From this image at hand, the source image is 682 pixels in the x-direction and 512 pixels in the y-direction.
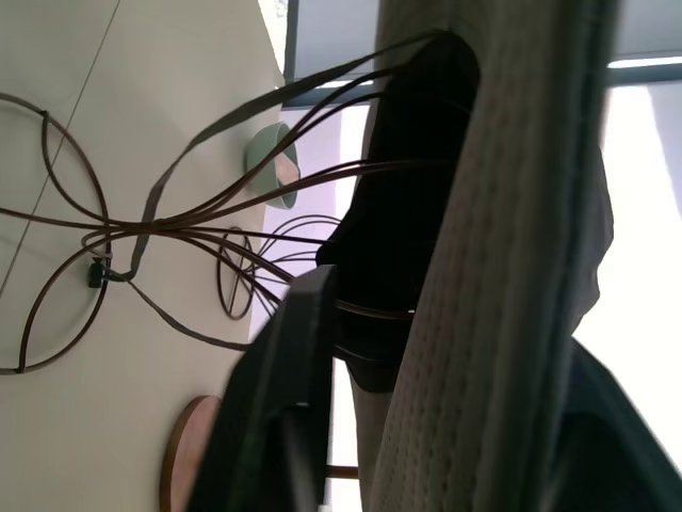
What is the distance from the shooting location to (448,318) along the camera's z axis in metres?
0.07

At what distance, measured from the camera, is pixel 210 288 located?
1.708 ft

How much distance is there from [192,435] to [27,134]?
0.32 meters

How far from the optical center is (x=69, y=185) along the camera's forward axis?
0.30 meters

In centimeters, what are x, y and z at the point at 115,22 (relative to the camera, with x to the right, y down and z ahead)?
(-19.2, -20.3, 36.2)

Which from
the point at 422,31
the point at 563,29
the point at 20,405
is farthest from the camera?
the point at 20,405

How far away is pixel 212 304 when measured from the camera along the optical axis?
525 millimetres

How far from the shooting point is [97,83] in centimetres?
33.7

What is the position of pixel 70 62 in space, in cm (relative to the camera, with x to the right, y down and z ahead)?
(-19.8, -14.4, 31.0)

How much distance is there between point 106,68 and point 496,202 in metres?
0.39

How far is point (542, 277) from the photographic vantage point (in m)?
0.05

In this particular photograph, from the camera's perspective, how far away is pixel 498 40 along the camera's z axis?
0.200ft

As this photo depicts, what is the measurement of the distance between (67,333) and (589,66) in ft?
1.08

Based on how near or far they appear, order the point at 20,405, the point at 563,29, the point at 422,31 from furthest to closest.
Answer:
the point at 20,405 > the point at 422,31 > the point at 563,29

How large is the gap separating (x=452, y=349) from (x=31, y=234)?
0.954 feet

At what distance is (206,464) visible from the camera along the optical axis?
0.184 feet

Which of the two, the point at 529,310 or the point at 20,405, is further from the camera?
the point at 20,405

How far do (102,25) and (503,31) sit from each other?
15.55 inches

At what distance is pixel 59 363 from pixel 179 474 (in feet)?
0.62

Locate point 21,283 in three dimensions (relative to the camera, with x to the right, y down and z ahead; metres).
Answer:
(-0.192, 0.017, 0.253)

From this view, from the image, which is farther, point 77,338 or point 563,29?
point 77,338

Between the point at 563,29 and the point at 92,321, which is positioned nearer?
the point at 563,29

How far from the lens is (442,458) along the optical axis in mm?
66
